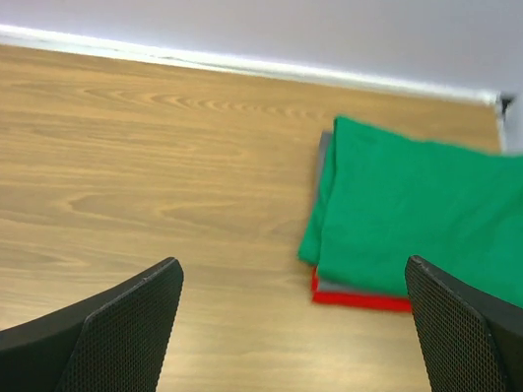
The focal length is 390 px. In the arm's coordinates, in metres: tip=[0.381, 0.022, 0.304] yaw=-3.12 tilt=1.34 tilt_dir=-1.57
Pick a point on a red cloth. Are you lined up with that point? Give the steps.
Red cloth: pixel (375, 301)
Where the gripper would land if lowered vertically: (279, 357)
Error right in the image ≈ 0.103 m
Error up in the image ≈ 0.056 m
Image right, in the arm's axes = (cos(yaw), sin(yaw)) = (cos(-3.12), sin(-3.12)) = (-1.000, -0.022)
Image up, in the arm's axes = (-sin(yaw), cos(yaw)) = (0.022, -1.000)
Move = error right × image right + error up × image up = 0.103 × (-1.000, -0.022) + 0.056 × (0.022, -1.000) = (-0.102, -0.058) m
Target = tip + move = (0.381, 0.022) + (-0.102, -0.058) = (0.279, -0.036) m
Length of the move = √((-0.102)² + (-0.058)²) = 0.117 m
Lined up (within 0.02 m)? 0.117 ≥ 0.02, so no
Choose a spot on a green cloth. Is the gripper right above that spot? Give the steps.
Green cloth: pixel (401, 197)
Where the gripper would land if lowered vertically: (279, 357)
Error right in the image ≈ 0.133 m
Error up in the image ≈ 0.164 m
Image right, in the arm's axes = (cos(yaw), sin(yaw)) = (cos(-3.12), sin(-3.12)) = (-1.000, -0.022)
Image up, in the arm's axes = (-sin(yaw), cos(yaw)) = (0.022, -1.000)
Move = error right × image right + error up × image up = 0.133 × (-1.000, -0.022) + 0.164 × (0.022, -1.000) = (-0.129, -0.167) m
Target = tip + move = (0.381, 0.022) + (-0.129, -0.167) = (0.252, -0.145) m
Length of the move = √((-0.129)² + (-0.167)²) = 0.211 m
Lined up (within 0.02 m)? 0.211 ≥ 0.02, so no
